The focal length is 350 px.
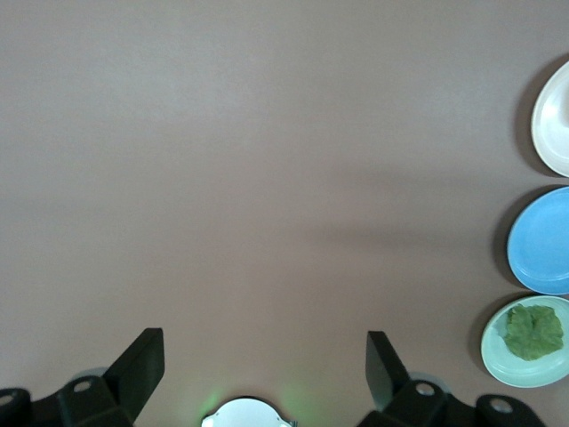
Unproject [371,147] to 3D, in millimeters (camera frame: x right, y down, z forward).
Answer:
(138, -116, 568)

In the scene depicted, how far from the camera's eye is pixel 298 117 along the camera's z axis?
0.557 m

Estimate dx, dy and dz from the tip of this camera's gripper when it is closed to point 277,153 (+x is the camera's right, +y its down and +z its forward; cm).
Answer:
(-0.5, -16.8, 40.8)

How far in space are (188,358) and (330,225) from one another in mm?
387

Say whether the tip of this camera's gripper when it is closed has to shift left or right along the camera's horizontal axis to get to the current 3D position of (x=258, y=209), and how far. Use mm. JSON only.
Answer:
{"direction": "left", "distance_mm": 40}

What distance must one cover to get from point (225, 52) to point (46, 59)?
28.2 centimetres

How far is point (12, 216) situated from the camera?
60.4 centimetres

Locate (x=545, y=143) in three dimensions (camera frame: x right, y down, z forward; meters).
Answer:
(0.416, -0.119, 0.550)

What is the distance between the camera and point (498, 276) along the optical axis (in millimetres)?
625

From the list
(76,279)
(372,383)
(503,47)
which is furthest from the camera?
(76,279)

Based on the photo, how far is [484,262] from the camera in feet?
2.030

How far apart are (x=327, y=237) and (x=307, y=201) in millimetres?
75

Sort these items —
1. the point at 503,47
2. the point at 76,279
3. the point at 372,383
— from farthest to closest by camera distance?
1. the point at 76,279
2. the point at 503,47
3. the point at 372,383

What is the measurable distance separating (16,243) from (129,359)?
2.163 ft

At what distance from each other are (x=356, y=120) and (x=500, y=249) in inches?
13.77

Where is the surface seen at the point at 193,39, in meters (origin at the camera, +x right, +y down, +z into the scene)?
(-0.145, -0.274, 0.527)

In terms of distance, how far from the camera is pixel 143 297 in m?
0.644

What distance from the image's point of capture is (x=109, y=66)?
1.766 ft

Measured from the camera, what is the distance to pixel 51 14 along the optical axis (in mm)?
520

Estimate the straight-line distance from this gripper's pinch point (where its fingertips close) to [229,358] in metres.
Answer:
0.565

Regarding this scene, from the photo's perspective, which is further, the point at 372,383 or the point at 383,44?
the point at 383,44

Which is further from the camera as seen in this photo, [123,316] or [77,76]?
[123,316]

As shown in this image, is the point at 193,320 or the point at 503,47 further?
the point at 193,320

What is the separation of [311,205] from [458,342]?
396 millimetres

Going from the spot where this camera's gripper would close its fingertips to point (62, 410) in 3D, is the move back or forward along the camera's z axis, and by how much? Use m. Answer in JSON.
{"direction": "back", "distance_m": 0.069}

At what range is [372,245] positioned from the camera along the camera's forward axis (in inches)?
24.11

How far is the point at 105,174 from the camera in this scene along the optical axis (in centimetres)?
58.4
